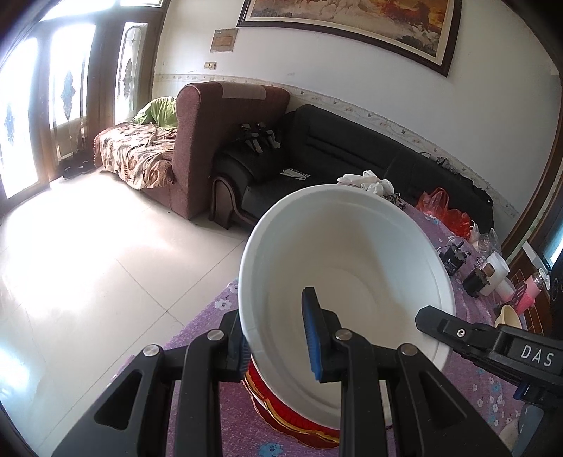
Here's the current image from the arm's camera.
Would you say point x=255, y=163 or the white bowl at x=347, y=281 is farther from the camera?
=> point x=255, y=163
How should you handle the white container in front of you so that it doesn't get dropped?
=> Grip its rim firmly and move slowly.
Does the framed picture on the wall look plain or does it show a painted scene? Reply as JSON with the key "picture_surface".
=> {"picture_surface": "painted scene"}
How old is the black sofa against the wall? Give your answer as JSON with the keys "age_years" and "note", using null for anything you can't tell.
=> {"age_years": null, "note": "The sofa's age can't be told from a photo."}
